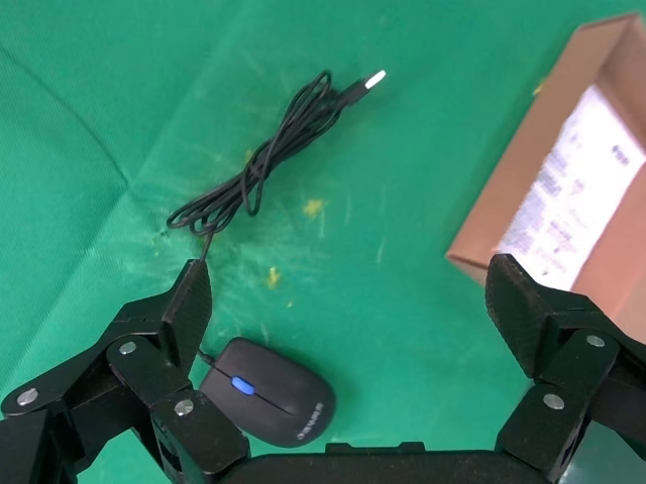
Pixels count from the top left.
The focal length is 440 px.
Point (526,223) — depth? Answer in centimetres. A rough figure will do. 41 cm, roughly.
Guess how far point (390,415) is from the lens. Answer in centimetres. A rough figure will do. Approximately 40 cm.
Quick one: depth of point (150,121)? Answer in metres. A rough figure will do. Approximately 0.27 m.
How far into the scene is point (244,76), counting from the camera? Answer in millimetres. It's about 287 mm away.
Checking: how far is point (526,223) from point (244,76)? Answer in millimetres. 287 mm or so.
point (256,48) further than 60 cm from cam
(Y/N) N
